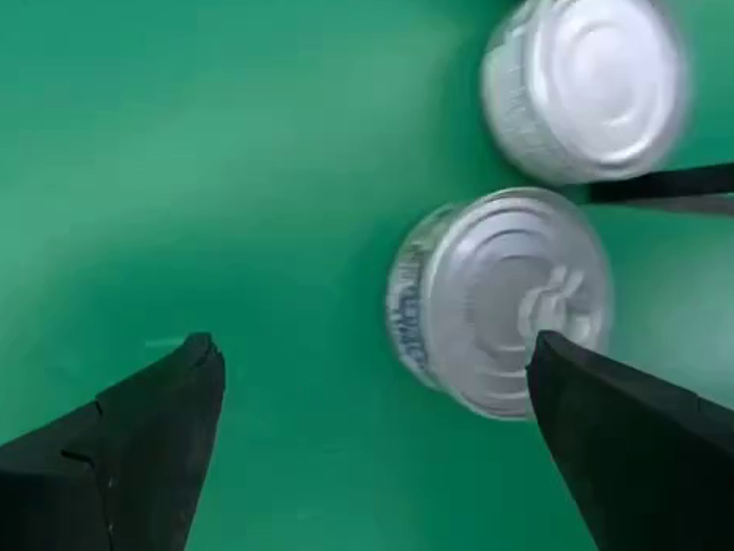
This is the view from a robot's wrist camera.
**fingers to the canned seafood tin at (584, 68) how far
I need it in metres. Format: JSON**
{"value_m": 0.166}

